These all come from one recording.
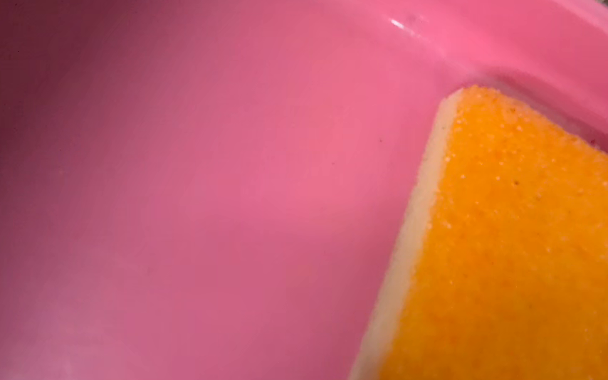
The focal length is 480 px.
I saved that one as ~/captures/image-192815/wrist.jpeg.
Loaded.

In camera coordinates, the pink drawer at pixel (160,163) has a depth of 10.7 centimetres.
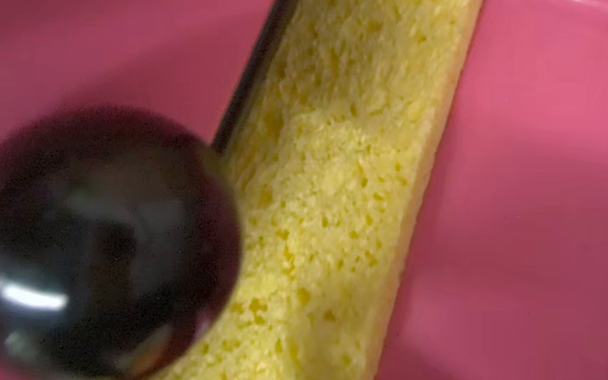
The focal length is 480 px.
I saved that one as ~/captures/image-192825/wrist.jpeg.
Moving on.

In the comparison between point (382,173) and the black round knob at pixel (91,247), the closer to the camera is the black round knob at pixel (91,247).
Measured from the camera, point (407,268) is 12.6 centimetres away.
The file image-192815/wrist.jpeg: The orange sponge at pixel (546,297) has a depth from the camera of 10.0 centimetres.
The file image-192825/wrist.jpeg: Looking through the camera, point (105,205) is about 5.2 centimetres away.
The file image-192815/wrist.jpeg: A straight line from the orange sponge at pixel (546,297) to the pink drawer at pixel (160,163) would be 8.7 centimetres long.
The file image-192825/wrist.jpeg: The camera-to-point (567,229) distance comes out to 10.8 centimetres.
